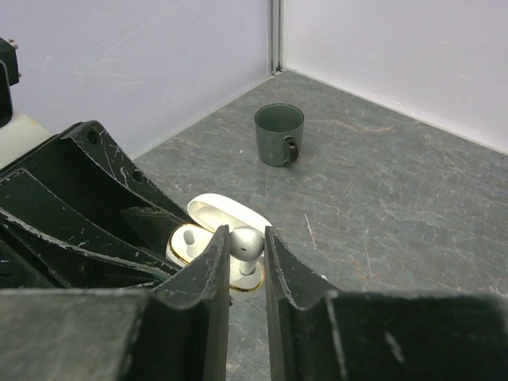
Longest side of the green mug at x=279, y=121 — how long? Answer in cm. -> It measures roughly 11.8 cm.
Which of the green mug at x=279, y=121 and the earbud at x=246, y=241 is at the front, depth-wise? -> The earbud, it seems.
Along the viewing direction, how far away is the charging case at x=212, y=210? Answer in cm. -> Around 16.4 cm.
